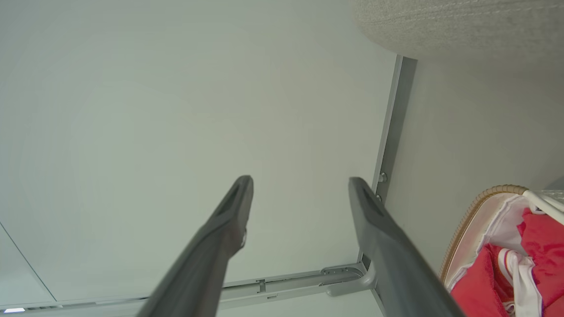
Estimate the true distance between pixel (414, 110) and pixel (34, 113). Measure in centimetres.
99.6 cm
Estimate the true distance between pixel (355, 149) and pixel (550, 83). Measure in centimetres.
45.5 cm
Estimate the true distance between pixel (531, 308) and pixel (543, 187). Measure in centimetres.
20.7 cm
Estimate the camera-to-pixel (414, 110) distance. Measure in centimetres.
69.7 cm
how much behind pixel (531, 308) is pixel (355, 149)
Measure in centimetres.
46.6 cm
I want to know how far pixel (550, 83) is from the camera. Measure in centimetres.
35.3 cm
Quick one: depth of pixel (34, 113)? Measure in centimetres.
57.9 cm
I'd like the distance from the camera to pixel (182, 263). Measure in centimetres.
6.9 cm
